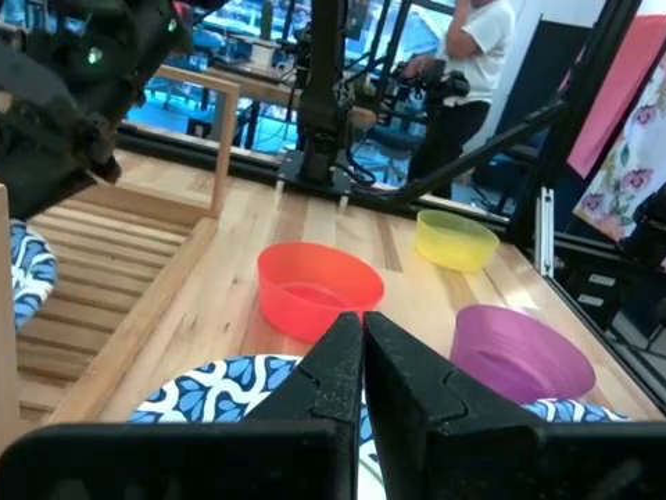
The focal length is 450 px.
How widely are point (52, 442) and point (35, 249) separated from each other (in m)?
0.376

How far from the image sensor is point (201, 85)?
20.33 inches

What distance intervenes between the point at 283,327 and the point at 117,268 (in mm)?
170

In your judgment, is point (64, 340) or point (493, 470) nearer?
point (493, 470)

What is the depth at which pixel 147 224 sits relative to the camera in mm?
519

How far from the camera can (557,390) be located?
38.9 cm

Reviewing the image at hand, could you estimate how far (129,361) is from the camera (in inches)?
12.16

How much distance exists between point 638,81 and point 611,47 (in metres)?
3.602

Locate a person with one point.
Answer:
(475,56)

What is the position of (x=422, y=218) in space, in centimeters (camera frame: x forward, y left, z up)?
(71.2, -14.0, 4.9)

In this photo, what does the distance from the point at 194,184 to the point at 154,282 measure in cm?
31.0

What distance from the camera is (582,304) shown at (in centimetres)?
85.7

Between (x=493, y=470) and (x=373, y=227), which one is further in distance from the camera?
(x=373, y=227)

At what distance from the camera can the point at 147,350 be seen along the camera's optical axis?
32.8 cm

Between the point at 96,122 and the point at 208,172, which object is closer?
the point at 96,122

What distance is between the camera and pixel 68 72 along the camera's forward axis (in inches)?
12.19

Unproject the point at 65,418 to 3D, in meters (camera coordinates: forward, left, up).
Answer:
(0.246, 0.151, -0.095)

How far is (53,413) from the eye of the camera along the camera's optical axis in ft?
0.843
